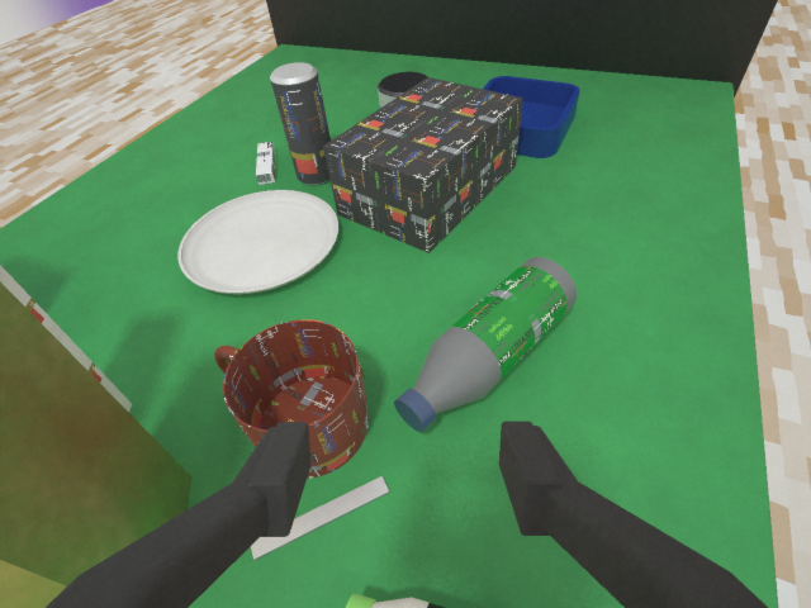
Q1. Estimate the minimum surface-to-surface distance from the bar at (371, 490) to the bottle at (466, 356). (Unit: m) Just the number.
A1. 0.040

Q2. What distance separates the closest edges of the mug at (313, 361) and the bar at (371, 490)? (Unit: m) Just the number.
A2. 0.021

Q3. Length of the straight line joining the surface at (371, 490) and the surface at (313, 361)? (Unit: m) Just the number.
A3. 0.112

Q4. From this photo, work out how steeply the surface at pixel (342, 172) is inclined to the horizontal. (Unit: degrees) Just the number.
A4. 90

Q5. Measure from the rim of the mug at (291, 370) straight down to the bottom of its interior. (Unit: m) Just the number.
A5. 0.071

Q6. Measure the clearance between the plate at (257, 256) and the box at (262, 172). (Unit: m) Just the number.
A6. 0.040

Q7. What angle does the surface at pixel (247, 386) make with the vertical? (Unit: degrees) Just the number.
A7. 1

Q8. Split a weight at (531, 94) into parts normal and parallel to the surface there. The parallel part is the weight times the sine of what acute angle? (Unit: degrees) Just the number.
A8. 90

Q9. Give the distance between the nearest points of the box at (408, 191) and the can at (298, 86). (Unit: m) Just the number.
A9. 0.055

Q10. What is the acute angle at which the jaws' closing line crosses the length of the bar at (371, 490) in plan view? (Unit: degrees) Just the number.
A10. 25

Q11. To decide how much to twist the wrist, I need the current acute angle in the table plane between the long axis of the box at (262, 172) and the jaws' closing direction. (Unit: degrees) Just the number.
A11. 80

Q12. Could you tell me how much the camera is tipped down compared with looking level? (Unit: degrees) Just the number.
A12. 47

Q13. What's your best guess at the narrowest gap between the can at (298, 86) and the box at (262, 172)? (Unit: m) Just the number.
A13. 0.029

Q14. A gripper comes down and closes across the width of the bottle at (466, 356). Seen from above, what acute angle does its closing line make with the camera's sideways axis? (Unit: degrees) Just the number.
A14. 49

